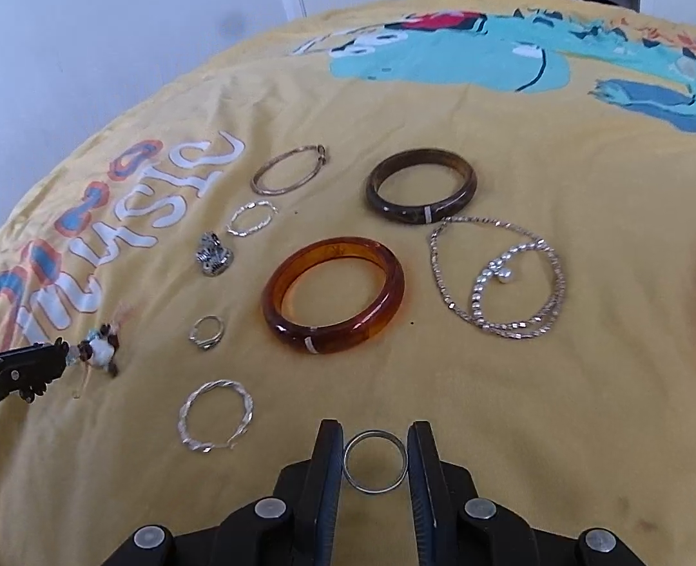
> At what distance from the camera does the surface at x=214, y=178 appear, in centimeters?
34.2 centimeters
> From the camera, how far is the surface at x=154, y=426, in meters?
0.176 meters
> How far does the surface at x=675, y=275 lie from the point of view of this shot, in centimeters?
16.8 centimeters
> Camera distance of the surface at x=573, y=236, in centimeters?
20.4 centimeters
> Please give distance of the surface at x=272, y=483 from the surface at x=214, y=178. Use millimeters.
279 millimeters
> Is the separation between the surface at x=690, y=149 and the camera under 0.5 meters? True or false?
True
